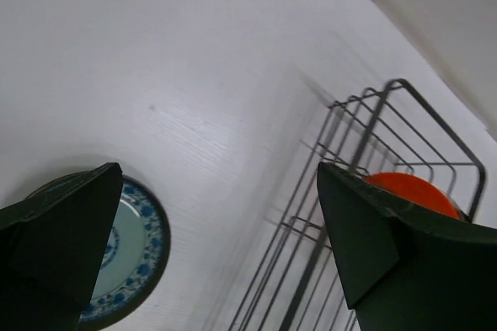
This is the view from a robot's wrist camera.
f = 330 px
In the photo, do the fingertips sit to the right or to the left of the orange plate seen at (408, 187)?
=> Left.
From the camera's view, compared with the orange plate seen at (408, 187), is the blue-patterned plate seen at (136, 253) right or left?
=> Left.
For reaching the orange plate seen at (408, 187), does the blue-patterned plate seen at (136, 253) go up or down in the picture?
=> Up.
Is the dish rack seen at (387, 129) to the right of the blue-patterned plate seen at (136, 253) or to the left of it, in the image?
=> Right.
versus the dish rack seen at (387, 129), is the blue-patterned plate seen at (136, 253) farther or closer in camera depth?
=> Closer.
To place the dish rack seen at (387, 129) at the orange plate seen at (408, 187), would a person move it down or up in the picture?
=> Down.
